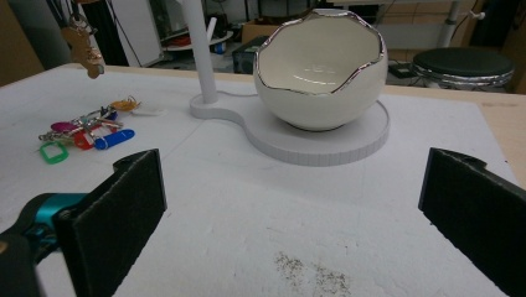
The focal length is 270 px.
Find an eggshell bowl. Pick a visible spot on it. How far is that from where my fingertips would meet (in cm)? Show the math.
Where the fingertips would meet: pixel (283, 169), depth ≈ 11.2 cm
Eggshell bowl: pixel (323, 68), depth ≈ 30.8 cm
Forward = object depth - fingertip depth = 30.8 - 11.2 = 19.6 cm
Right of the fingertips ≈ 6.1 cm
Down from the fingertips ≈ -10.1 cm
Distance = √(forward² + right² + down²) = √(19.6² + 6.1² + (-10.1)²) = 22.9 cm
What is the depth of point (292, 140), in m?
0.27
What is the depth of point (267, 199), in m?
0.23
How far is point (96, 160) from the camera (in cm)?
29.7
